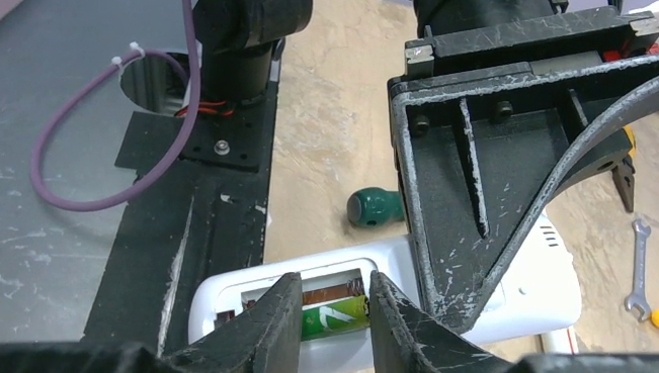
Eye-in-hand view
When you look at this picture and think about how far things are from the camera, which would you say is nearer, pixel (468, 89) or pixel (551, 347)?
Pixel (468, 89).
Measure how far pixel (136, 1) and pixel (394, 369) are from each other.
About 532 mm.
Pixel (394, 369) is how far from the camera?
About 80 mm.
Looking at this photo, what's the depth of pixel (220, 167)?
About 386 mm.
